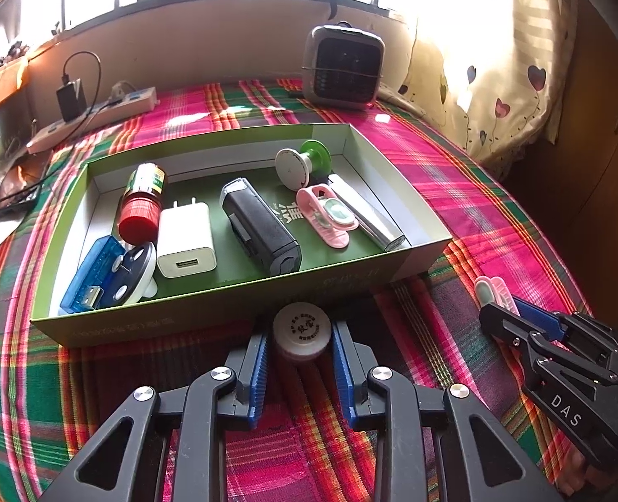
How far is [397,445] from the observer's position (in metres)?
0.048

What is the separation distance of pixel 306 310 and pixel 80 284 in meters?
0.123

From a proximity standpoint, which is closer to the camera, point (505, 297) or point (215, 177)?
point (505, 297)

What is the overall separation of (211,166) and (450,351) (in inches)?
8.80

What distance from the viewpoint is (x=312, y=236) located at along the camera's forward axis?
171 mm

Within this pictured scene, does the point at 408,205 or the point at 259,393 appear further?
the point at 408,205

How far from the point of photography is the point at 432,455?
0.090 meters

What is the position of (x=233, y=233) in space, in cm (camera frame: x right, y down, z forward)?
(-4.9, -1.1, 16.3)

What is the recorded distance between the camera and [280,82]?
43.5 centimetres

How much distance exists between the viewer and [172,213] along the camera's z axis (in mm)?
141

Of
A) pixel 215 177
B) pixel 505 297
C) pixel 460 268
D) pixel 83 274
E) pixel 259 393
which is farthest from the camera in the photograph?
pixel 215 177

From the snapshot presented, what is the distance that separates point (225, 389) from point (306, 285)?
60mm

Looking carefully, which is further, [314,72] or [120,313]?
[314,72]

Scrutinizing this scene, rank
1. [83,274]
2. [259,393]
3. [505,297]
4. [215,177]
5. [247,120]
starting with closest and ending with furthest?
[259,393]
[83,274]
[505,297]
[215,177]
[247,120]

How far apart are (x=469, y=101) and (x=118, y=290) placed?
654 millimetres

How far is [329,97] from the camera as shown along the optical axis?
0.336m

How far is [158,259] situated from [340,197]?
0.129 meters

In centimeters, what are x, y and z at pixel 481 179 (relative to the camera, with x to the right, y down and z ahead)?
(23.7, -9.8, 28.9)

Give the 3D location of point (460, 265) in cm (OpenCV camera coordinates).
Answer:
(11.8, 1.0, 17.7)

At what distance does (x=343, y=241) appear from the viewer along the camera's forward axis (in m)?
0.169

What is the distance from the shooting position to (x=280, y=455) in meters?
0.088

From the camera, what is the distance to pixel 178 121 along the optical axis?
27.5cm

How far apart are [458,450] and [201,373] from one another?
111mm
